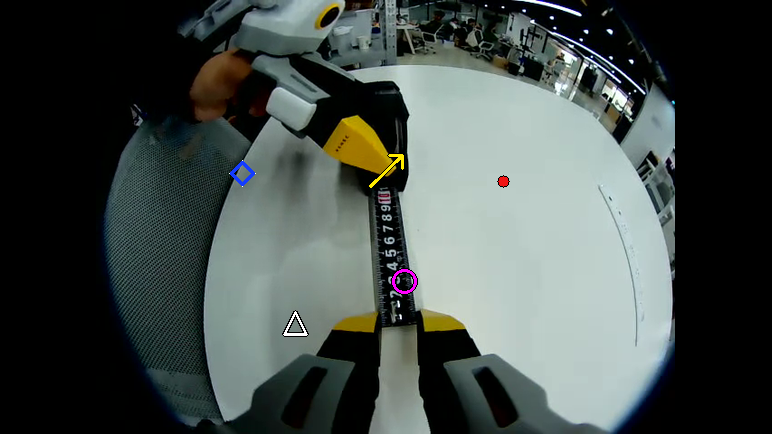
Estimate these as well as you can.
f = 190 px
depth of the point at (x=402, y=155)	14.1 centimetres
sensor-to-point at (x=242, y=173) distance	20.8 centimetres
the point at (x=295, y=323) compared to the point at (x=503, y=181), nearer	the point at (x=295, y=323)
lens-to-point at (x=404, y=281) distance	12.1 centimetres
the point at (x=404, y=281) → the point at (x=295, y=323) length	9.2 centimetres
